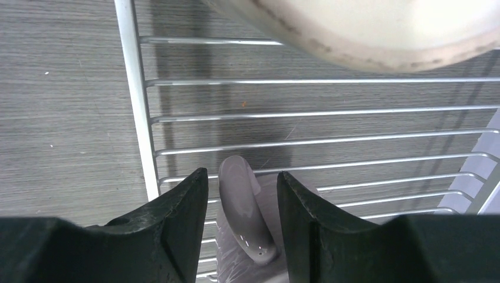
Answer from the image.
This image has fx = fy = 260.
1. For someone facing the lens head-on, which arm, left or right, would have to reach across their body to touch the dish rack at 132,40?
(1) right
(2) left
(2) left
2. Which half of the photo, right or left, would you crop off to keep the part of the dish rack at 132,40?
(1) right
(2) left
(1) right
